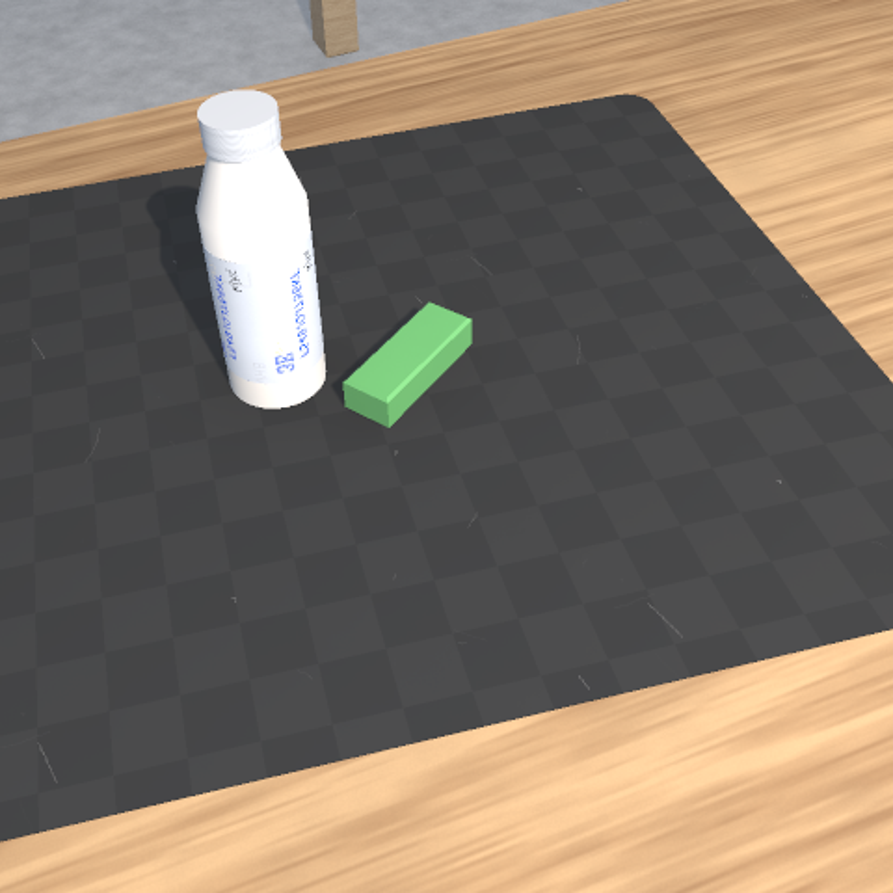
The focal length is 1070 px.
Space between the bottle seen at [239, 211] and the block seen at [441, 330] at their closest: 18 mm
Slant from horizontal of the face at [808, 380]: 0 deg
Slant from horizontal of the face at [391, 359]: 0 deg
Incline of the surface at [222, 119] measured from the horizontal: 1 deg
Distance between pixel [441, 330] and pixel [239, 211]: 117 mm
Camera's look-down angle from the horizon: 46 deg
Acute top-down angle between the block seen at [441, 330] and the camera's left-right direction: 56 deg
